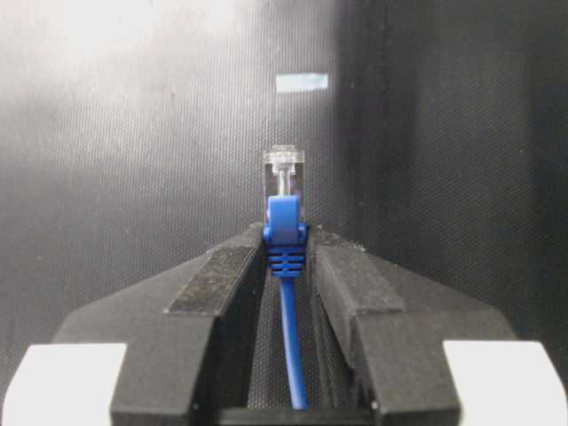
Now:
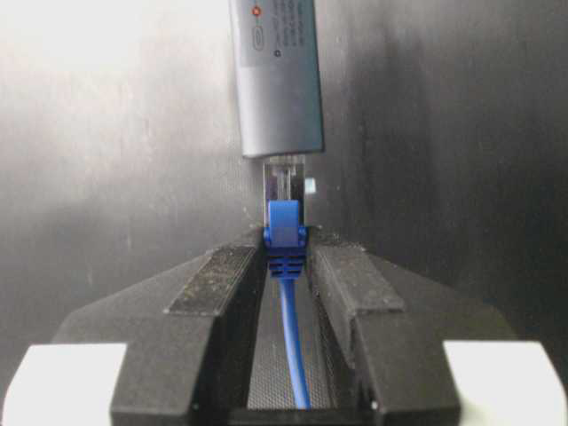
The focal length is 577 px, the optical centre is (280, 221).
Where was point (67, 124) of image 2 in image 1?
out of view
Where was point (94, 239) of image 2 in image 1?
[72, 117]
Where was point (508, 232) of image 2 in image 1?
[531, 142]
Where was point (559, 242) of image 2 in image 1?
out of view
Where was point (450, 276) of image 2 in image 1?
[464, 184]
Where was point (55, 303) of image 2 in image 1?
[21, 184]
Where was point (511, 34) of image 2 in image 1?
out of view
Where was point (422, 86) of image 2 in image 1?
out of view
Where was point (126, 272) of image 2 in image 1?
[105, 155]
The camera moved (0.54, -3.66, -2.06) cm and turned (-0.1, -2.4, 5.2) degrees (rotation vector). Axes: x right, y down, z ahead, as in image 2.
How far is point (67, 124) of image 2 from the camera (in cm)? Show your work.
In image 1: out of view, so can't triangulate
Estimated depth ~ 23.0 cm
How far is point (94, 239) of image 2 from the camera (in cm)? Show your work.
In image 1: (72, 117)
Lens distortion: small
With the camera's turn undone = (72, 117) rotated by (0.1, 2.4, -5.2) degrees = (90, 135)
Disparity in y = 135 - 239 = -104 px
Pixels from centre = 135 - 221 = -86 px
Depth = (focal length * move down - pixels from centre * move ahead) / disparity = (577 * (-3.66) - (-86) * (-2.06)) / (-104) = (-2111.82 - 177.16) / (-104) = -2288.98 / (-104) = 22.0 cm
